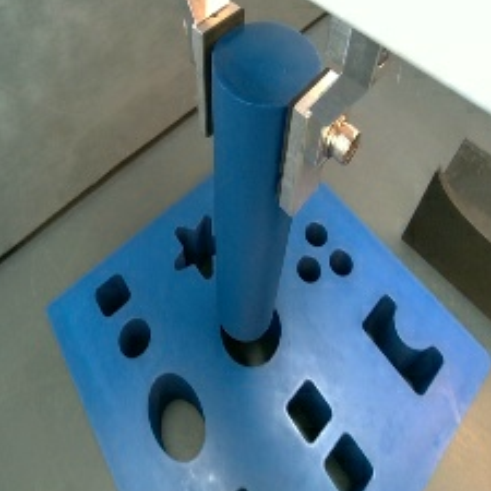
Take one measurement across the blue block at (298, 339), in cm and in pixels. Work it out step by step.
True size: about 28.9 cm
Edges: (57, 339), (472, 339)
Size in pixels = 472 - 57 = 415 px
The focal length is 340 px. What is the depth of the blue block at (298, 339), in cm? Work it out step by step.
Distance from the camera = focal length * true size / size in pixels = 340 * 28.9 / 415 = 23.7 cm
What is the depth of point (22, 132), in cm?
32.3
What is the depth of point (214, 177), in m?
0.149
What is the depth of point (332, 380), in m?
0.224
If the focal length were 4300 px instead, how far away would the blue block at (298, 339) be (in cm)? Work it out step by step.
Distance from the camera = focal length * true size / size in pixels = 4300 * 28.9 / 415 = 299.4 cm
